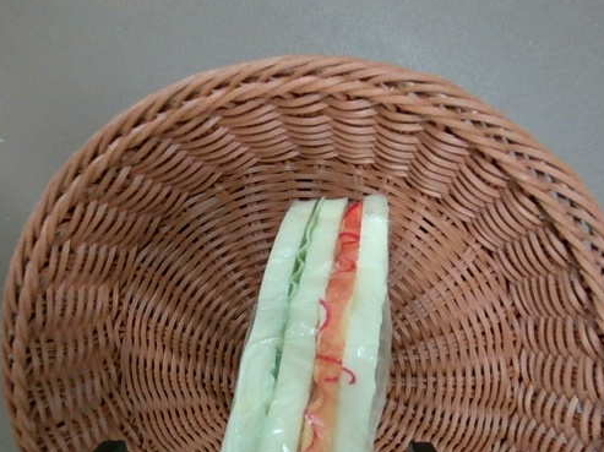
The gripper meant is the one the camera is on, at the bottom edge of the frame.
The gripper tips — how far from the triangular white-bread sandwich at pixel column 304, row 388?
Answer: 2.3 cm.
